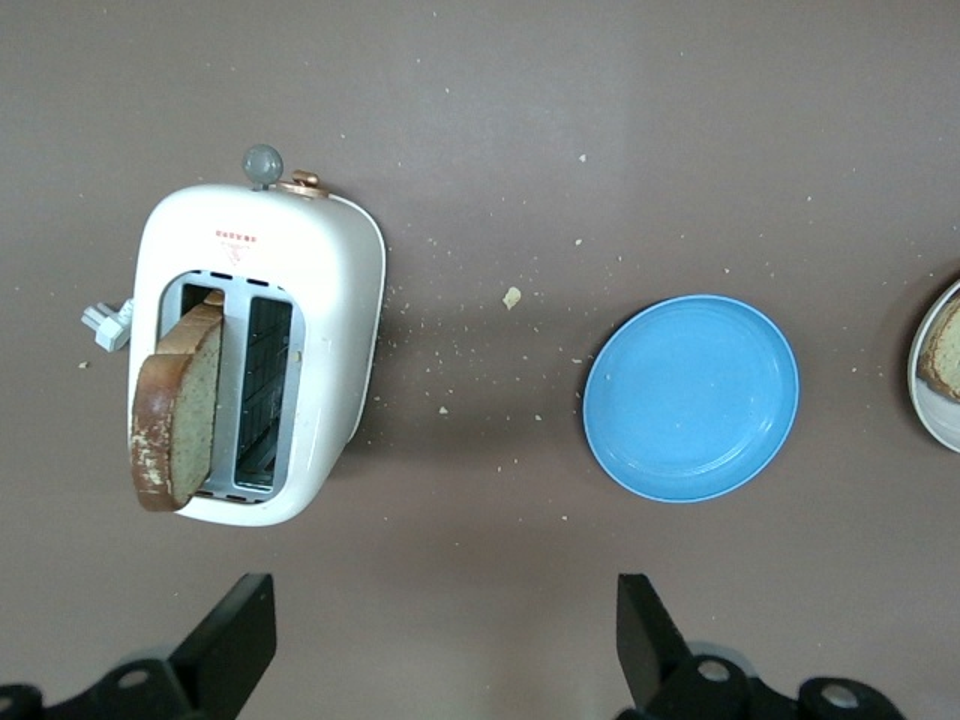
Q: Does the blue plate at column 692, row 396 have a width smaller than 13 centimetres? Yes or no?
A: No.
Q: The toaster is fixed in place; which horizontal direction should the blue plate at column 692, row 396 be shifted to reach it?
A: Left.
Q: Which way in the image, up or down, should the robot move the toaster to put it at the blue plate at column 692, row 396?
A: Down.
Q: Destination is the blue plate at column 692, row 396. Moving the toaster there: closer to the camera or farther from the camera?
A: Farther.
